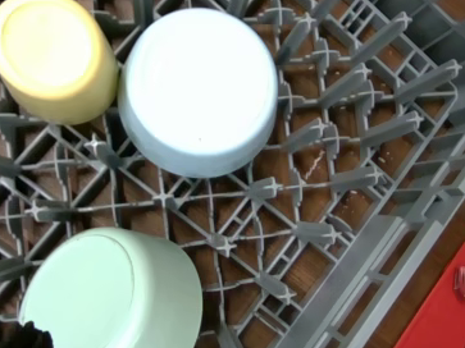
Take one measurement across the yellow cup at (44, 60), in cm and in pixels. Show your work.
True size: about 5.8 cm
Edge pixels: (3, 81), (101, 32)
Size in pixels = sqrt((101 - 3)^2 + (81 - 32)^2) = 110 px
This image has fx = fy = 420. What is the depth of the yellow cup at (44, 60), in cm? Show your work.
Distance from the camera = focal length * true size / size in pixels = 420 * 5.8 / 110 = 22.1 cm
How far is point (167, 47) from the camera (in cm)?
26.5
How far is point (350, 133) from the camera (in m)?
0.381
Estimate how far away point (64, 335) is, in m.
0.239
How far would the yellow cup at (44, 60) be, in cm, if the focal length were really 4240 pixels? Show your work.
Distance from the camera = focal length * true size / size in pixels = 4240 * 5.8 / 110 = 223.6 cm
